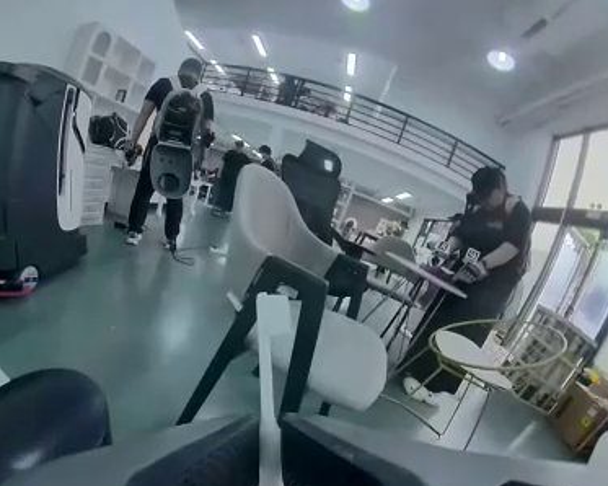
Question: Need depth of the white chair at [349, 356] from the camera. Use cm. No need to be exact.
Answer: Looks like 54 cm.

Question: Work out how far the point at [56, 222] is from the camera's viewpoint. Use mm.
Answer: The point at [56, 222] sits about 889 mm away.

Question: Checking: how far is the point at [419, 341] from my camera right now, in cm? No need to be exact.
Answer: Somewhere near 132 cm.

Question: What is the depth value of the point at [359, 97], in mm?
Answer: Roughly 5007 mm.

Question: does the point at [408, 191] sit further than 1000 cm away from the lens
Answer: no

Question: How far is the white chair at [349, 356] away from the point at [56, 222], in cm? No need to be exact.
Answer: About 144 cm apart.

